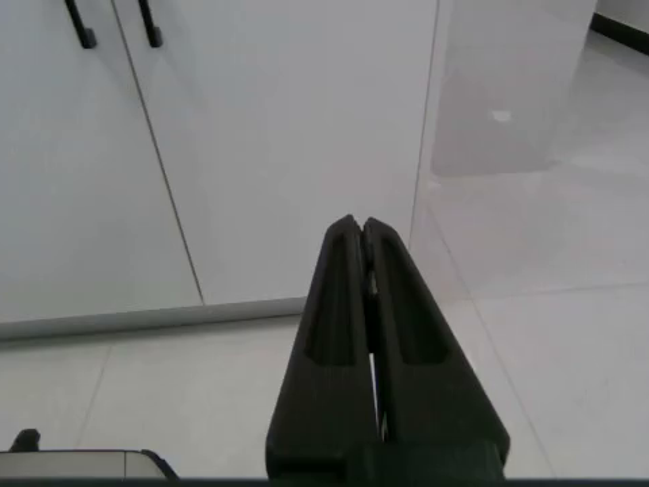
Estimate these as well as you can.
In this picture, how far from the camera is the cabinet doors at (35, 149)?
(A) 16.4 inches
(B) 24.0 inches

B

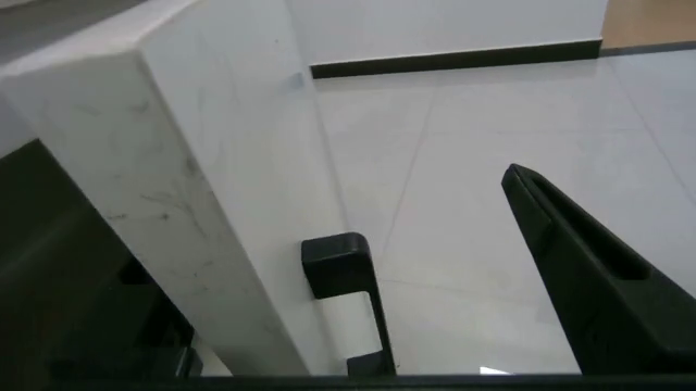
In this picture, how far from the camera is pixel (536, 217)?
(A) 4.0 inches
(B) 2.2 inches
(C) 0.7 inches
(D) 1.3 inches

A

